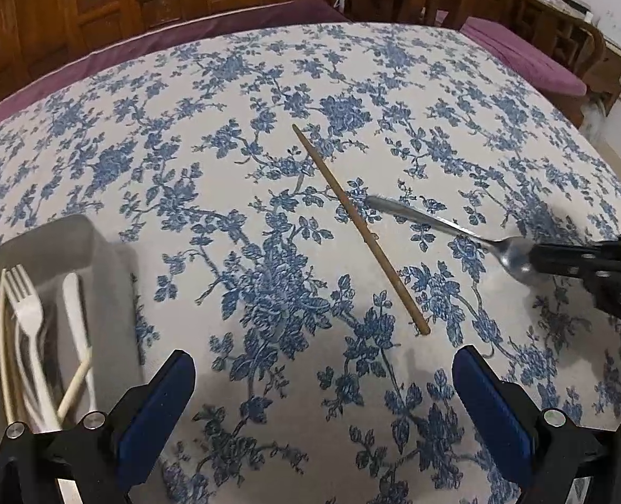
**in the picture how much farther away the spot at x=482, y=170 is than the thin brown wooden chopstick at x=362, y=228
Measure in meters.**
0.041

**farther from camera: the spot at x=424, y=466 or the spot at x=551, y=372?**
spot at x=551, y=372

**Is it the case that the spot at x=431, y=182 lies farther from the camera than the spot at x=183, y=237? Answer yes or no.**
yes

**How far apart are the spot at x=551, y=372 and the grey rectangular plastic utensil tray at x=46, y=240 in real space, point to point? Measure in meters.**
0.347

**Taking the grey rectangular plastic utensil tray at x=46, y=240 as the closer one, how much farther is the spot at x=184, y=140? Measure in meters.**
0.111

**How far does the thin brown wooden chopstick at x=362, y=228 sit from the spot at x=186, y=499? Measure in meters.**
0.202

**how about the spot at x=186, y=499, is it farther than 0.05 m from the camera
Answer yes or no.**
yes

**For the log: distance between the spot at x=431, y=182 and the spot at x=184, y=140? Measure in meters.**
0.221

